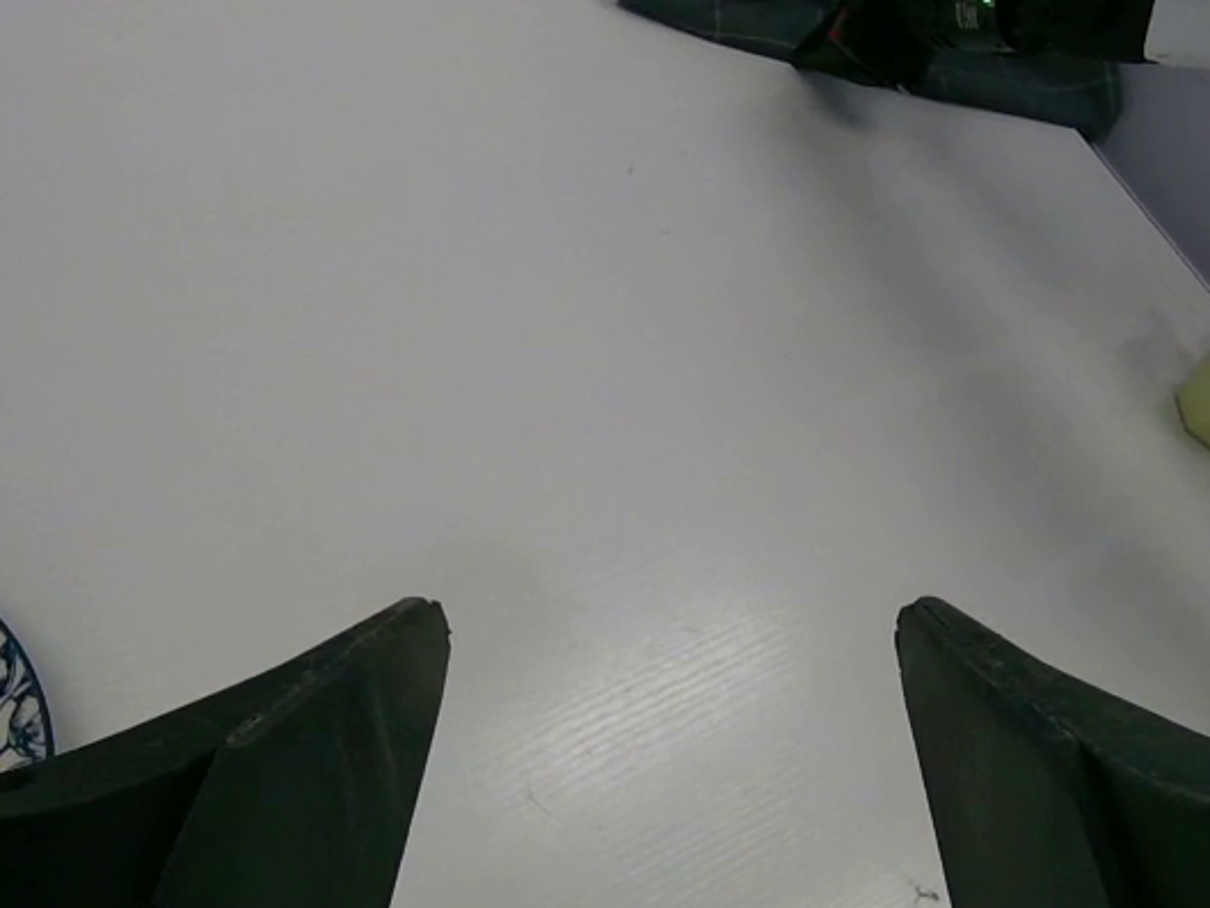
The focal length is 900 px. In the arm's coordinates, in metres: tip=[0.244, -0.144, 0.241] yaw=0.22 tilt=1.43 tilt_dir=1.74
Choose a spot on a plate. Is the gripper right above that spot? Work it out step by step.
Plate: pixel (10, 735)
Spot straight below the gripper: (483, 847)
Error right in the picture ≈ -0.161 m
Error up in the picture ≈ 0.024 m
Picture right, in the arm's axes = (cos(yaw), sin(yaw)) = (cos(0.22), sin(0.22)) = (0.976, 0.218)
Picture up, in the arm's axes = (-sin(yaw), cos(yaw)) = (-0.218, 0.976)
Move = error right × picture right + error up × picture up = -0.161 × (0.976, 0.218) + 0.024 × (-0.218, 0.976) = (-0.162, -0.012) m
New position = tip + move = (0.244, -0.144) + (-0.162, -0.012) = (0.082, -0.156) m
Length of the move = √((-0.162)² + (-0.012)²) = 0.162 m
Lined up (within 0.02 m)? 0.162 ≥ 0.02, so no
